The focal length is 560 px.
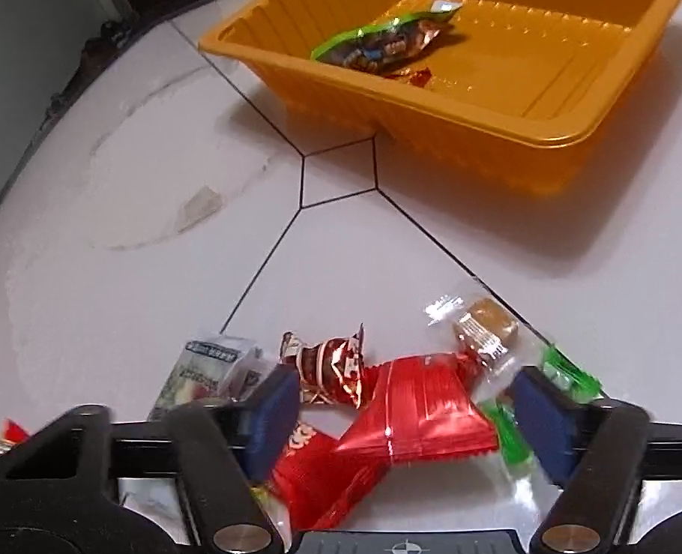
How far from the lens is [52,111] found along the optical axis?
2288mm

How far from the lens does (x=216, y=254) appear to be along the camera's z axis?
0.316 metres

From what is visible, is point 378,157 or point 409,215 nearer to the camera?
point 409,215

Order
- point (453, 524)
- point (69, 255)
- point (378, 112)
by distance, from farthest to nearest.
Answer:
point (69, 255) > point (378, 112) > point (453, 524)

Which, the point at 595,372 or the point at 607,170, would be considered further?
the point at 607,170

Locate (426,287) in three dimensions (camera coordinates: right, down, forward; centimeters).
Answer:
(3.9, 0.5, 25.3)

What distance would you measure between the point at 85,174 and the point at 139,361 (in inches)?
8.86

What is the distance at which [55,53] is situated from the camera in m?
2.378

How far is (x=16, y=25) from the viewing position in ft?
6.868

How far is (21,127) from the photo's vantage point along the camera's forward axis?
2.143m

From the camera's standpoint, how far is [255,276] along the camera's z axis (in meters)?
0.295

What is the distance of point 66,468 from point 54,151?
502mm

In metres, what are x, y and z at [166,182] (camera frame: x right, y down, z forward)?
(-0.125, -0.065, 0.381)

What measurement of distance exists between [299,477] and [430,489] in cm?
4.9

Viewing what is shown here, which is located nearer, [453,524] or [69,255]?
[453,524]

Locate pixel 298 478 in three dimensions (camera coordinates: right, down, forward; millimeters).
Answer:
(-16, 72, 193)

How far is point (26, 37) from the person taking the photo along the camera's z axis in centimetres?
216.5

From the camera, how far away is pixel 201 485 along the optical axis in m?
0.073

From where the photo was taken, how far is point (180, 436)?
3.39 inches

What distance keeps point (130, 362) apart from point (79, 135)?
305mm

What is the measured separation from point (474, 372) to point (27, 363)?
0.930 ft

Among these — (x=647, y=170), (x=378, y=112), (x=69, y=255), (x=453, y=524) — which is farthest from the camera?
(x=69, y=255)
